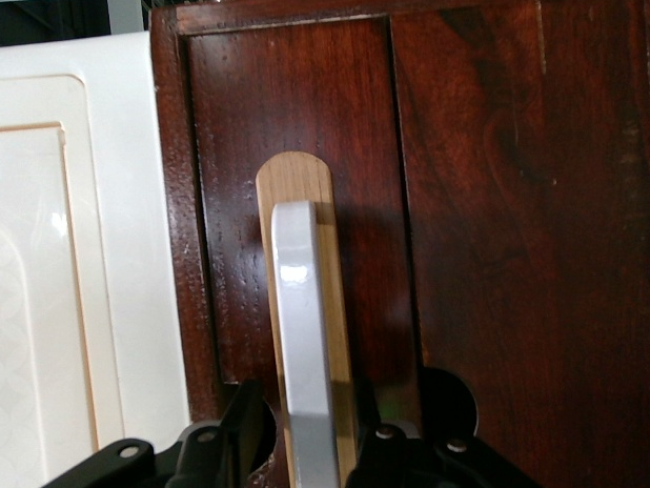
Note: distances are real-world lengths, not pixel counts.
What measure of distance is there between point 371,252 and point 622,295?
0.099 meters

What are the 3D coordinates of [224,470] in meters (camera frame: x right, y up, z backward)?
(-0.025, -0.056, -0.101)

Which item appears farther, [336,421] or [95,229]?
[95,229]

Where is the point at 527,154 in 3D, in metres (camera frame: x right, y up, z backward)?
(0.078, 0.035, -0.155)

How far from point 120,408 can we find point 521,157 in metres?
0.191

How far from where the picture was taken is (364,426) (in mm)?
120

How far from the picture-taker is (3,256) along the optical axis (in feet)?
0.554

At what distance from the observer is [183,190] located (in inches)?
6.36

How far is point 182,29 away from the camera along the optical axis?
15.8cm

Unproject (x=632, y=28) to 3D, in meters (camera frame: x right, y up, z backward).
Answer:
(0.115, 0.080, -0.152)

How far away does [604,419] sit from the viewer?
158 millimetres

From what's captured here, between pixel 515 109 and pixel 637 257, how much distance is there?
7.4 cm

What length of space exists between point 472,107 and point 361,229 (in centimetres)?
6.3

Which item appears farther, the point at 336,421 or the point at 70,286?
the point at 70,286

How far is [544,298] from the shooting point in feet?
0.515

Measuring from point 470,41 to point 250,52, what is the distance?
0.084 m

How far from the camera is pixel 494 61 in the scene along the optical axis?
0.506ft

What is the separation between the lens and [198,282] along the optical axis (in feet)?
0.536

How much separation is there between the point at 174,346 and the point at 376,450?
0.320 feet

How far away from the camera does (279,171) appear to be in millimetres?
157

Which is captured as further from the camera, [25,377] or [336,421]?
[25,377]
